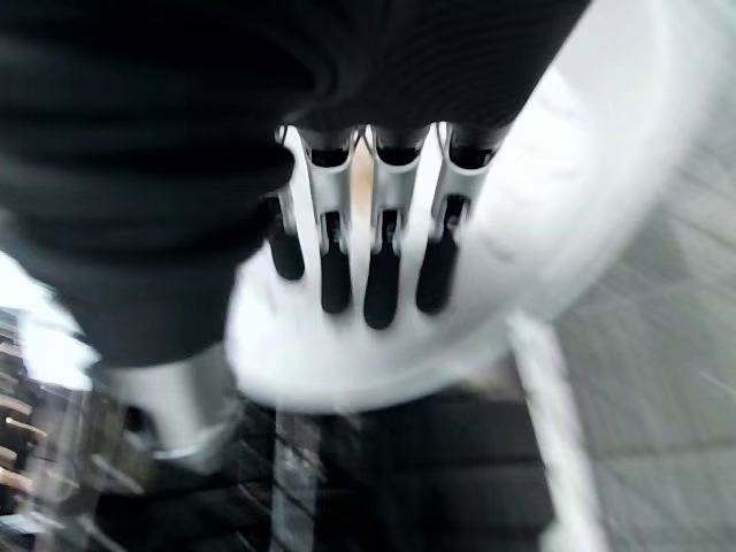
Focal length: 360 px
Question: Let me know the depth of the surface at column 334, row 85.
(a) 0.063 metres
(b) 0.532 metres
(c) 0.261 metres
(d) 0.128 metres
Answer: (a)

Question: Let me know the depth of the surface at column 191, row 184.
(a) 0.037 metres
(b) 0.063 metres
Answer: (b)

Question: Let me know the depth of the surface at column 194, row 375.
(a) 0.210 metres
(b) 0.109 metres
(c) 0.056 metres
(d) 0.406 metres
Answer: (b)

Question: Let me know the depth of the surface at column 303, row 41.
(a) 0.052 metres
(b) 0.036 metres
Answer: (a)

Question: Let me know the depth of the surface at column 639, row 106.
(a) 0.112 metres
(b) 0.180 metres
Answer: (b)

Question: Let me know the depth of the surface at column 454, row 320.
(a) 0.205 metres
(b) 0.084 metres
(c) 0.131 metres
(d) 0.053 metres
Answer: (a)

